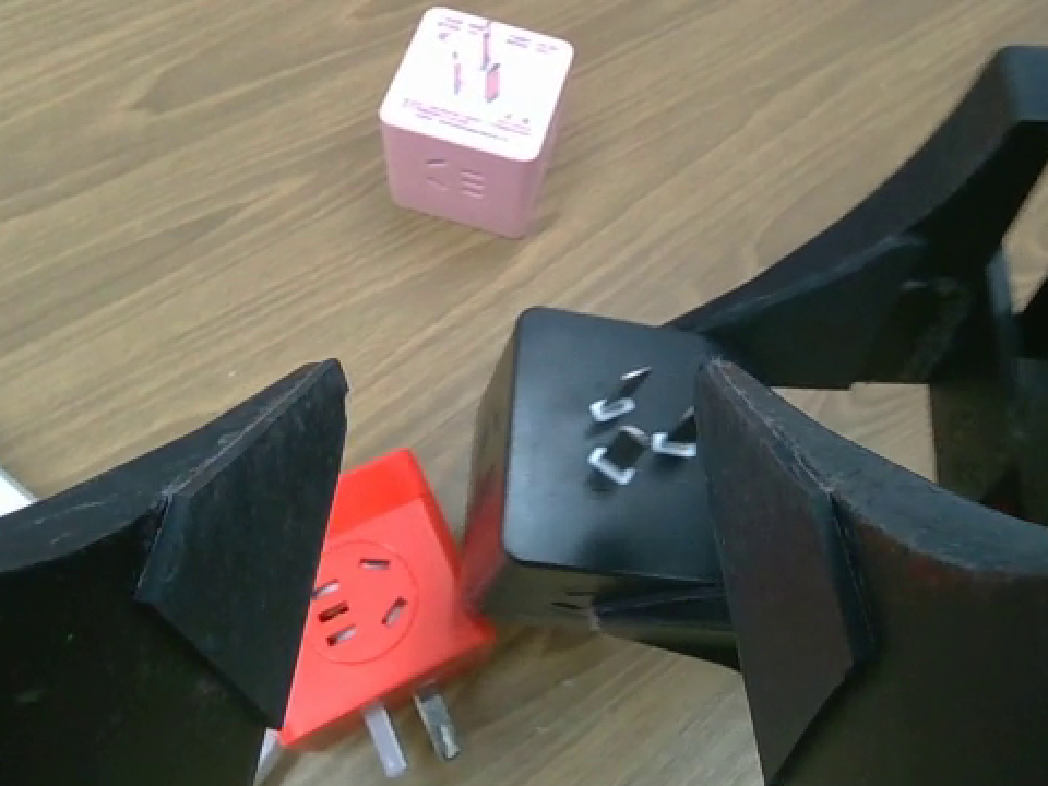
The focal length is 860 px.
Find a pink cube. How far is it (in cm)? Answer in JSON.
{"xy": [472, 103], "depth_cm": 31.2}
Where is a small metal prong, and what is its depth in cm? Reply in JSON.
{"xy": [429, 699], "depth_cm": 23.8}
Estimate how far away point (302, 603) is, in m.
0.125
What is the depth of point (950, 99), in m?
0.425
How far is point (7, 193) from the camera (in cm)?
33.8
